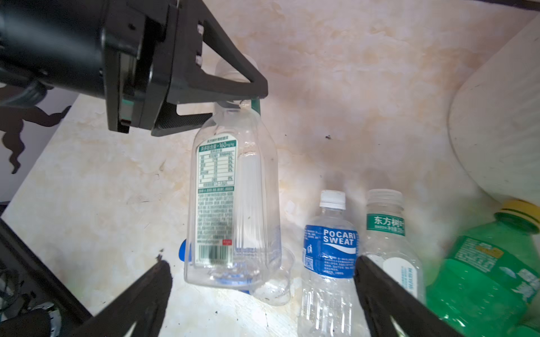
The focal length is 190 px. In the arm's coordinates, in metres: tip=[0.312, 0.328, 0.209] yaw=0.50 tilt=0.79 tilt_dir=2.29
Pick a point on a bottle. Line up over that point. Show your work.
Bottle: at (482, 290)
Spot straight below the gripper: (268, 259)
Offset right in the picture ≈ 0.186 m
Offset up in the picture ≈ -0.038 m
Picture right, in the arm's axes = (cos(yaw), sin(yaw)) = (cos(0.50), sin(0.50)) = (0.878, 0.479)
Picture up, in the arm's axes = (-sin(yaw), cos(yaw)) = (-0.479, 0.878)
Move = offset right × picture right + offset up × picture up = 0.186 × (0.878, 0.479) + (-0.038) × (-0.479, 0.878) = (0.182, 0.056) m
Target = tip + move = (0.312, 0.328) + (0.182, 0.056) = (0.494, 0.384) m
Distance to move = √(0.182² + 0.056²) = 0.190 m
Lined up before the move (within 0.02 m)? 0.190 ≥ 0.02, so no
